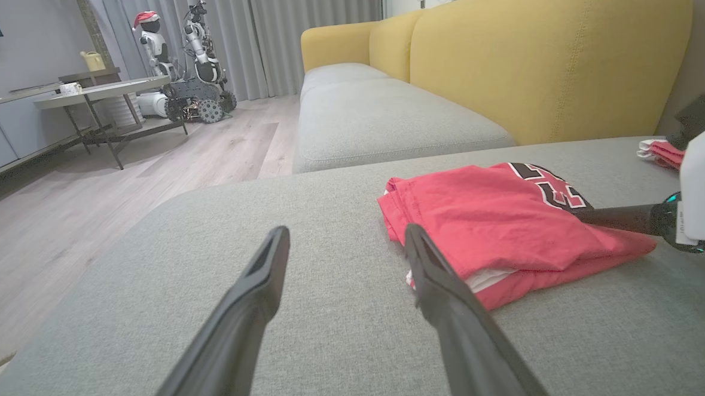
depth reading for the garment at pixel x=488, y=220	0.290 m
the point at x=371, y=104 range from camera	1.003 m
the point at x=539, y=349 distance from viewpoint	0.212 m
